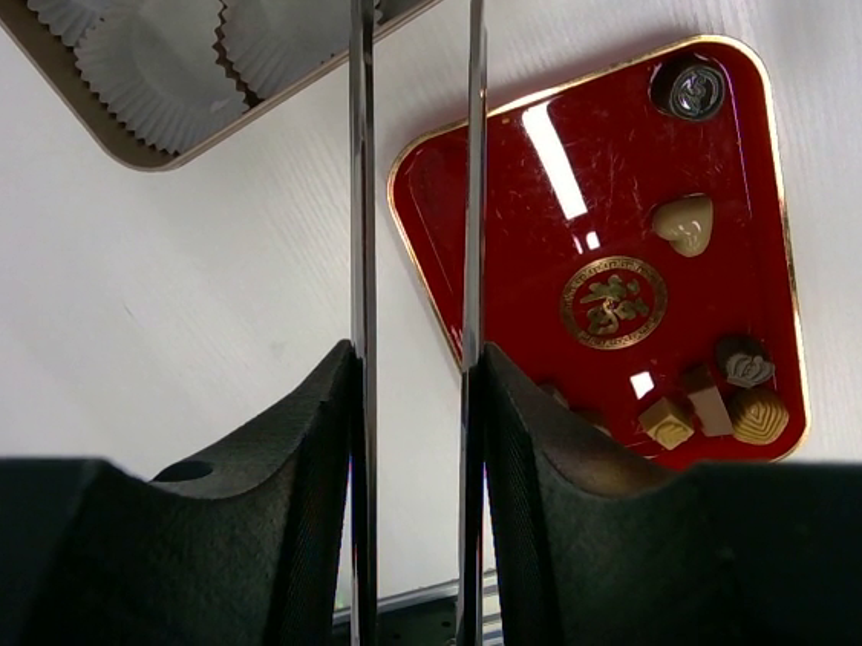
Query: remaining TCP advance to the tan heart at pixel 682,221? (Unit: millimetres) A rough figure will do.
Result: 118 mm in the pointing direction.
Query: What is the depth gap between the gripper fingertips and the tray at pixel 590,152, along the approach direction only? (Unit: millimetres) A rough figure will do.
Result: Around 141 mm forward.
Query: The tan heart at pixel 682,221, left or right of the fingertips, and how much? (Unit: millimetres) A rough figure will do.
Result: My estimate is 122 mm right.
